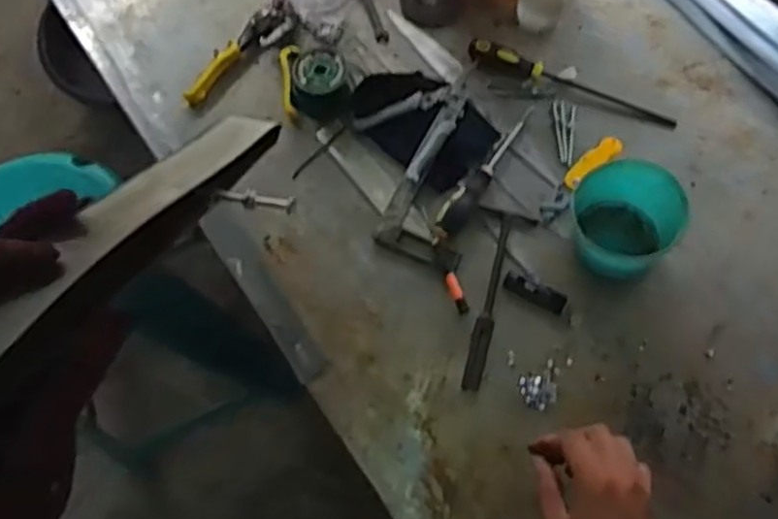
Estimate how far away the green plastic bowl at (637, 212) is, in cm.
89.6
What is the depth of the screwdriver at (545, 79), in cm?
102.6
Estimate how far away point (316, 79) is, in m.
0.961
